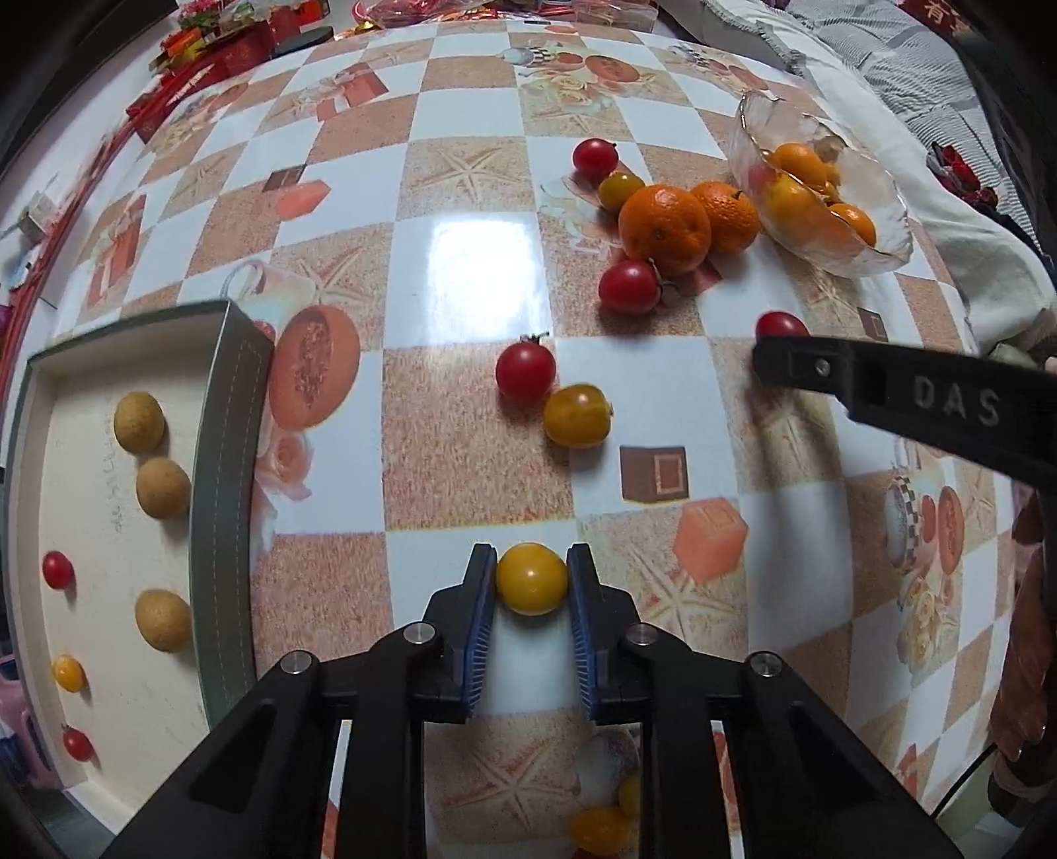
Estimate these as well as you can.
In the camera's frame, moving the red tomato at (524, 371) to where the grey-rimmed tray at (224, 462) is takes 100 millimeters left, 29 millimeters down and 18 millimeters back.
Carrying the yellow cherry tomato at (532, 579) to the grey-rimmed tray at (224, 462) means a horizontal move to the left in the frame.
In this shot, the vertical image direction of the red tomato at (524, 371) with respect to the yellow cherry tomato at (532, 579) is up.
